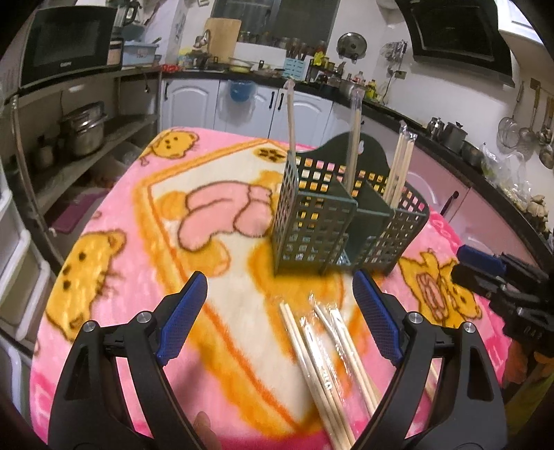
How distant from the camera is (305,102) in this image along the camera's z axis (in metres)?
1.35

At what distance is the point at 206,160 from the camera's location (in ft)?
1.41

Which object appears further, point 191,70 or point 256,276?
point 191,70

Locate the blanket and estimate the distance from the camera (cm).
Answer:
[139, 277], 19.3 cm

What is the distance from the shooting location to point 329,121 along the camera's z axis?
1.44 m

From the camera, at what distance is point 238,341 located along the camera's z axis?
172mm

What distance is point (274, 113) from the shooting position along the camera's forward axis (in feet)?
4.54

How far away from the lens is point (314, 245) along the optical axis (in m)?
0.23

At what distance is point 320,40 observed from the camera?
1.46 metres

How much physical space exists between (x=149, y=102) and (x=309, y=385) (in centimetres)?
169.5

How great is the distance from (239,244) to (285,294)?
3.46 inches

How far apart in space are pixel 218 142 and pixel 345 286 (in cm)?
46.2

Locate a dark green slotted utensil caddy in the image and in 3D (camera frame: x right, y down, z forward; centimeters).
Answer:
(329, 222), at (5.2, 0.2, 20.6)

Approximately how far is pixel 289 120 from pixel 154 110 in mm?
1499

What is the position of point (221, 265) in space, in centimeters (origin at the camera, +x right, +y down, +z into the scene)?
(-6.3, 5.2, 23.7)

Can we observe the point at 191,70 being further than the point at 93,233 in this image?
Yes

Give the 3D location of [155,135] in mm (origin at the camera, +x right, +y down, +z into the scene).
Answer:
(-885, -619, 1296)

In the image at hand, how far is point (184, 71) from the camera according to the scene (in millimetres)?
1089

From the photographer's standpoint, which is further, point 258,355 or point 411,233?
point 411,233
